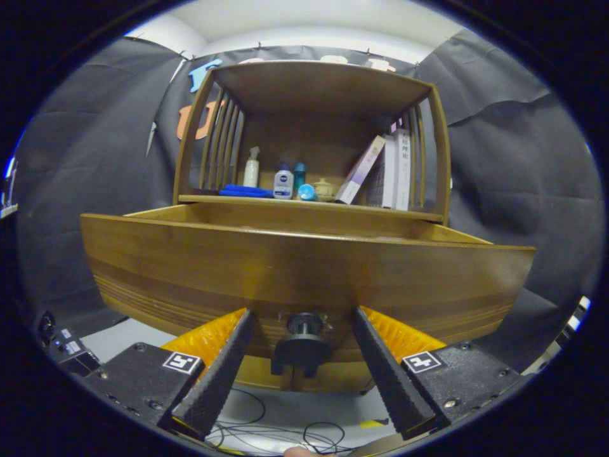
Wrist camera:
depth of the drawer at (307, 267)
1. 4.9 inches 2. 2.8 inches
1
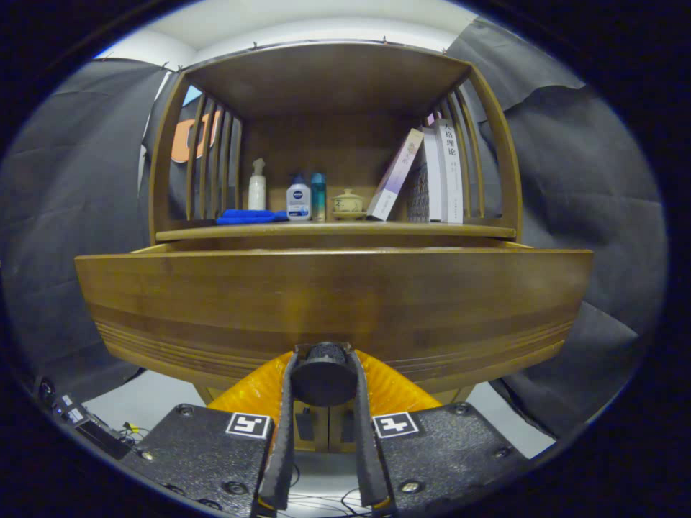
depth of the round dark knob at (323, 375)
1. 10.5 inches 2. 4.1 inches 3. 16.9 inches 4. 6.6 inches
2
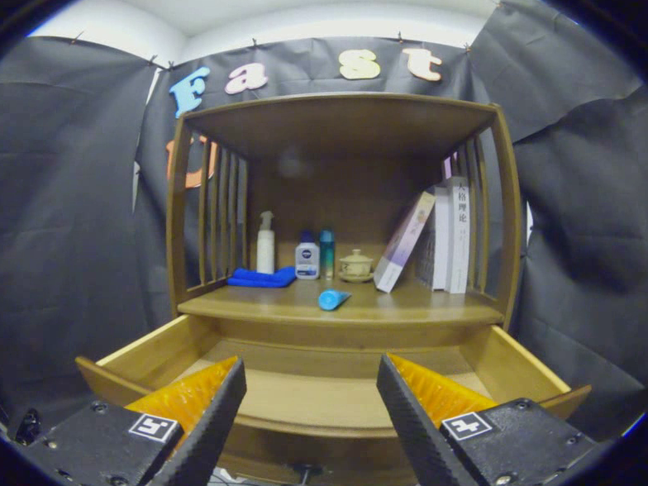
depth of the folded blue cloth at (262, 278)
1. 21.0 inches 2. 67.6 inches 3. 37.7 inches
1
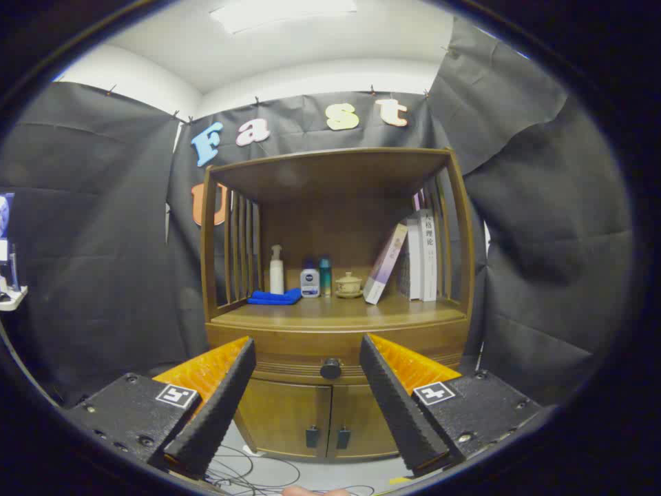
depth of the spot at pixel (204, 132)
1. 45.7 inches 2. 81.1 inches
1
